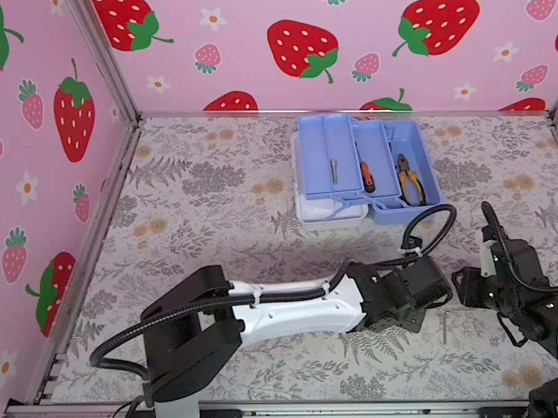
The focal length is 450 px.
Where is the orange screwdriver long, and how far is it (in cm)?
(367, 174), 100.2 cm
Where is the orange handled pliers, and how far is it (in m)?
(406, 173), 1.091 m
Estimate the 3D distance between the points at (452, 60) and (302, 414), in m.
0.871
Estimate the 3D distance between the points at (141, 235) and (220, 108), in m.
0.426
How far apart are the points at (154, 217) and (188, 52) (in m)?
0.417
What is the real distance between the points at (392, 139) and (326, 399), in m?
0.632
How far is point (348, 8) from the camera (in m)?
1.037
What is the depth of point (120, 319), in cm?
88.8
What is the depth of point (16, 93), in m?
0.820
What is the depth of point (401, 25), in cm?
106.9
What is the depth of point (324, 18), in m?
1.057
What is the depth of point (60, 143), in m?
0.954
